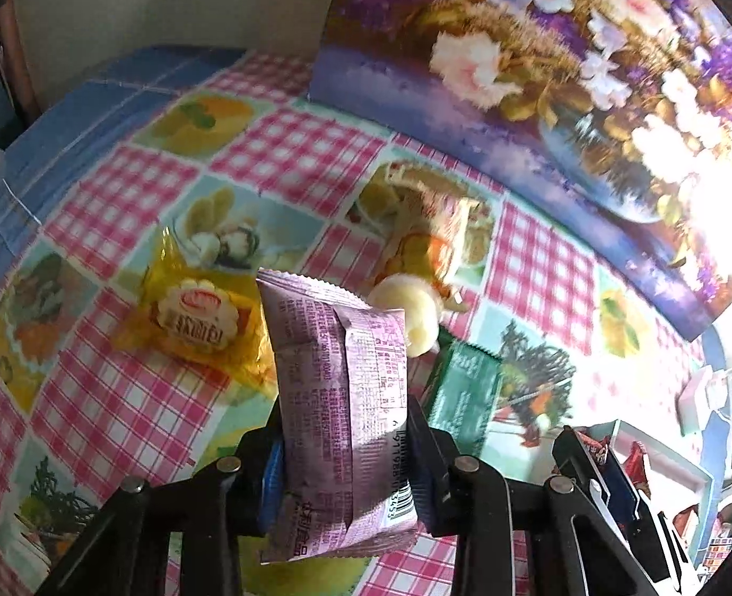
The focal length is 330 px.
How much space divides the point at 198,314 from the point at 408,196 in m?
0.155

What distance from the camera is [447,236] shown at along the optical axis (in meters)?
0.198

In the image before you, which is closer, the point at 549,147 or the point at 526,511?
the point at 526,511

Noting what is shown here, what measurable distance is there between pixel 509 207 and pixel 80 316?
0.369m

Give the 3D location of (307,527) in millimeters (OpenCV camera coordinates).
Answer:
(-17, 70, 81)

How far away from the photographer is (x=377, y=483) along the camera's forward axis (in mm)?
87

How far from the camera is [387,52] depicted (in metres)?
0.244

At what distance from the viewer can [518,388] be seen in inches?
7.99

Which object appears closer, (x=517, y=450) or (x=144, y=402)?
(x=144, y=402)

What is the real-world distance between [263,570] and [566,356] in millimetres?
258

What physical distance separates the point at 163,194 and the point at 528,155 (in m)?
0.326

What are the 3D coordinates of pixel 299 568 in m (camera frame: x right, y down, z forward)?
(-0.033, 0.146, 0.129)

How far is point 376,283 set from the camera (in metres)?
0.194

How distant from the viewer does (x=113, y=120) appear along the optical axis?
255mm

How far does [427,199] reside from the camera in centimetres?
20.6

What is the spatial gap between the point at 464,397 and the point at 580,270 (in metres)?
0.207

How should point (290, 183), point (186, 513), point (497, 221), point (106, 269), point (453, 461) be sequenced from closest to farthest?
point (186, 513), point (453, 461), point (106, 269), point (290, 183), point (497, 221)

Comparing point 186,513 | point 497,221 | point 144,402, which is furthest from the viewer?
point 497,221

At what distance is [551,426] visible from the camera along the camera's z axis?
0.639ft

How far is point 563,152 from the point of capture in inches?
9.64

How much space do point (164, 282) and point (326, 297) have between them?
0.310ft

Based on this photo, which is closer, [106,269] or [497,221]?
[106,269]

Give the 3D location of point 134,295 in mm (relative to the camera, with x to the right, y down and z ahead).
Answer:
(-154, -4, 177)
